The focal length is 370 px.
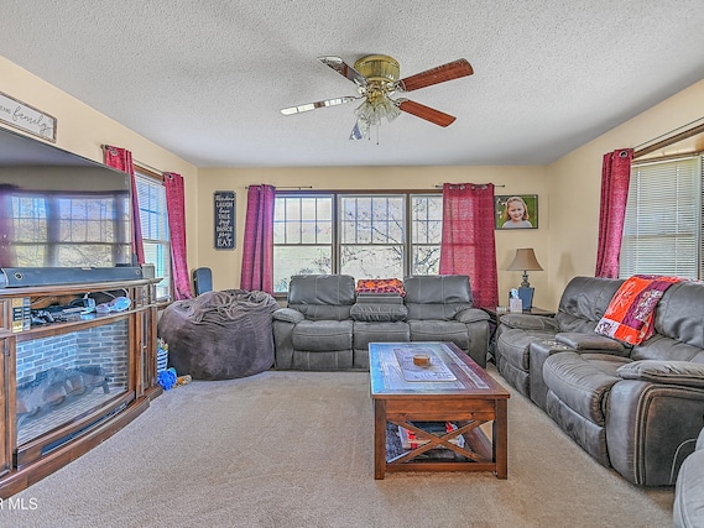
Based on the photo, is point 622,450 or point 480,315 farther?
point 480,315

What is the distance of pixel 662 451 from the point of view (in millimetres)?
1715

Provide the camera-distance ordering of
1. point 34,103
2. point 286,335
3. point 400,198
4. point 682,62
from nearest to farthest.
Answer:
point 682,62, point 34,103, point 286,335, point 400,198

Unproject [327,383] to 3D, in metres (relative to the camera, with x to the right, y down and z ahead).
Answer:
(-0.23, 1.12, 3.50)

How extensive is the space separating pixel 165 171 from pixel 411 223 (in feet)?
9.92

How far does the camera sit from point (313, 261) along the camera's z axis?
5.11 metres

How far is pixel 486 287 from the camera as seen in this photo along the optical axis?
15.6 ft

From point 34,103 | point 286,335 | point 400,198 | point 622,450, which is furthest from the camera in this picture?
point 400,198

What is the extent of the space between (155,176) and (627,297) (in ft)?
15.0

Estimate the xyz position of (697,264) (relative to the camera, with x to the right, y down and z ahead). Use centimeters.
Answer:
(276, 0, 285)

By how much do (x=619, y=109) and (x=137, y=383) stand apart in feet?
14.4

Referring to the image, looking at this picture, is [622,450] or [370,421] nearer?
[622,450]

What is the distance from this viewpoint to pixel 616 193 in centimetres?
326

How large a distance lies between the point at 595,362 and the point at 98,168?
359cm

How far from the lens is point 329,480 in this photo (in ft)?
6.30

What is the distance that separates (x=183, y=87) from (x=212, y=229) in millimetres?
2611

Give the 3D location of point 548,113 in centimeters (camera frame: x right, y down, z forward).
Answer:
(167, -128, 307)

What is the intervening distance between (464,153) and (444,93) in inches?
67.2

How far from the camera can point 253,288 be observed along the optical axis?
16.1ft

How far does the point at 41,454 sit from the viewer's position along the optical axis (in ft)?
6.78

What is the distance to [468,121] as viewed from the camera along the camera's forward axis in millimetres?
3301

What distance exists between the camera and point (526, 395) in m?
3.03

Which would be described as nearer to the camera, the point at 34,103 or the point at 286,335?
the point at 34,103
